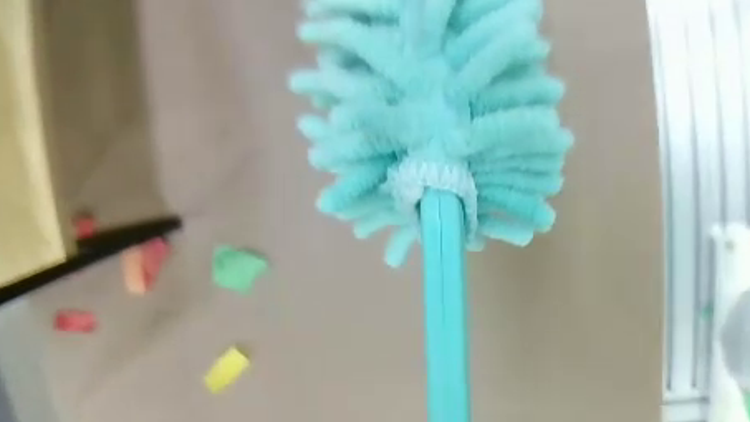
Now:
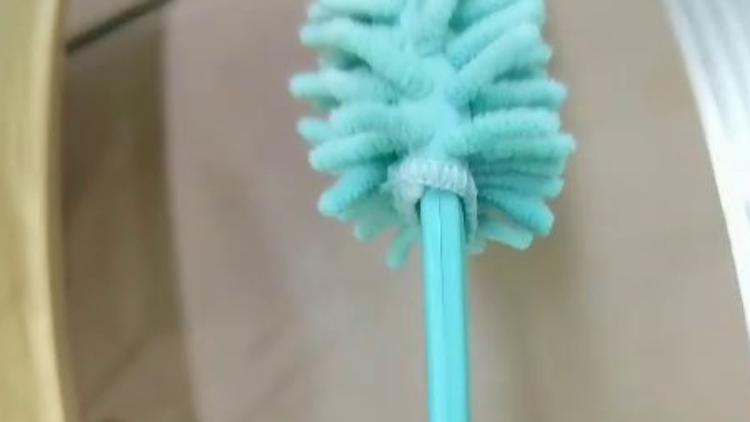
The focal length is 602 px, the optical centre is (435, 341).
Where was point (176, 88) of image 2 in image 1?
out of view
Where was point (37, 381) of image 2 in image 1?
[31, 188]
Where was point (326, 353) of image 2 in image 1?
[281, 140]
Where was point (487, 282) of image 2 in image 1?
hidden
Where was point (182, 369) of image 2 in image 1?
[150, 158]
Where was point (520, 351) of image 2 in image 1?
hidden
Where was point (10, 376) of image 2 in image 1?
[6, 186]
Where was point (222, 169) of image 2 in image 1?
out of view
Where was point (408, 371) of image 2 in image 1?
hidden
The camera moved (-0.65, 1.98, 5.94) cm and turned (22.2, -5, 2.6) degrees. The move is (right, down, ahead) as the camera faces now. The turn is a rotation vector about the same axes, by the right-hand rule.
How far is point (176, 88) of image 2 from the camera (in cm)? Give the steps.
Same point in image 1: out of view, so can't triangulate
Depth by eye ≈ 44.4 cm
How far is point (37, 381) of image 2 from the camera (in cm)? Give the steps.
Same point in image 1: (31, 188)
Lens distortion: too large to triangulate
Depth by eye ≈ 27.4 cm
